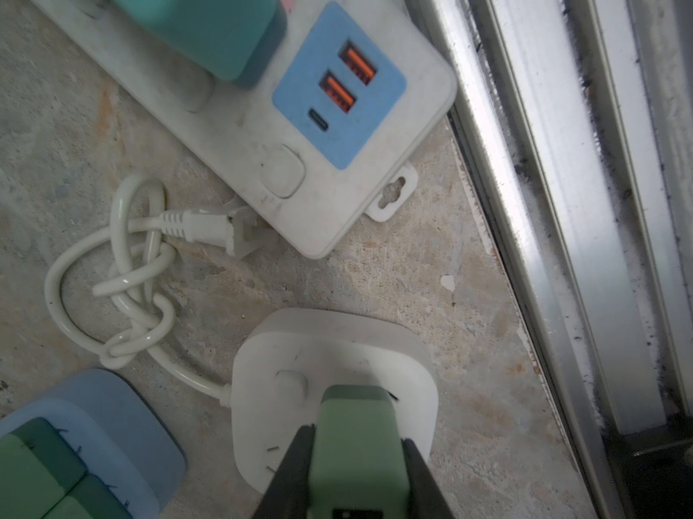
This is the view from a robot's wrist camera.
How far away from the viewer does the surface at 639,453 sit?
0.142 metres.

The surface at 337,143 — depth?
0.103 metres.

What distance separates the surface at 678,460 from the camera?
0.138 metres.

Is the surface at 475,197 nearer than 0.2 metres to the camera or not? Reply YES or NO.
YES.

